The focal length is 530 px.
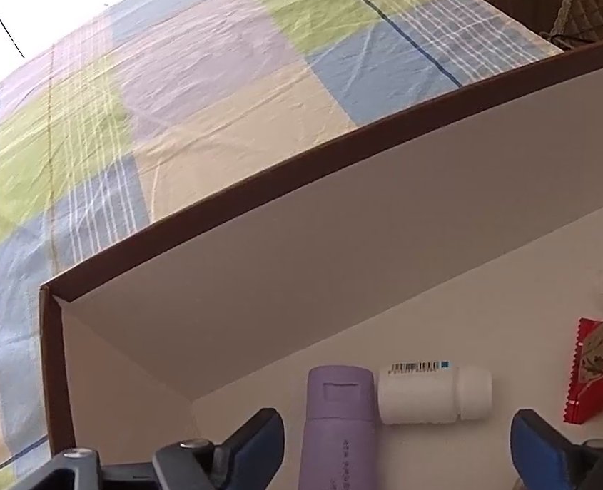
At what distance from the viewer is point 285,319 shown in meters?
0.23

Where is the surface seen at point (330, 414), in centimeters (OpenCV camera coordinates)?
(1.1, 6.7, 20.5)

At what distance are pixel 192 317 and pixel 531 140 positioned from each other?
146 mm

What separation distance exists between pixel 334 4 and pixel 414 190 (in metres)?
0.30

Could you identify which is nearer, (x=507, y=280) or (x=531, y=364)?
(x=531, y=364)

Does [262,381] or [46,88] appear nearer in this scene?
[262,381]

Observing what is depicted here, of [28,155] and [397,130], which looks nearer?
[397,130]

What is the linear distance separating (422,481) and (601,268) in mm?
134

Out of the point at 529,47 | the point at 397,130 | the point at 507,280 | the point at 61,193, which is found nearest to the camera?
the point at 397,130

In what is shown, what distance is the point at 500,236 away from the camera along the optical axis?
23.3 cm

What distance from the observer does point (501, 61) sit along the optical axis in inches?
13.14

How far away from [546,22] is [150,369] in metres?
0.94

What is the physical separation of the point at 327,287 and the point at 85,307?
0.317 feet

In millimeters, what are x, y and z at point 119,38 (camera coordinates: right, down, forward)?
(-190, -209, 490)

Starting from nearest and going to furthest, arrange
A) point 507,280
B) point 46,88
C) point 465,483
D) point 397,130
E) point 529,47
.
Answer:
point 397,130
point 465,483
point 507,280
point 529,47
point 46,88

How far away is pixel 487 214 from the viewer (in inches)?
8.48

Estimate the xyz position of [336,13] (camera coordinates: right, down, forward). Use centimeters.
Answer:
(2.2, -19.2, 41.2)

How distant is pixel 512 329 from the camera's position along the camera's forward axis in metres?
0.23

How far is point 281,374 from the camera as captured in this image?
0.25m

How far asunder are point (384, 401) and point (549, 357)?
78 mm

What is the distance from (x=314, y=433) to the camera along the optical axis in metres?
0.20

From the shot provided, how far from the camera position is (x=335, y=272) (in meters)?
0.21

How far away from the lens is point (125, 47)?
0.47 m
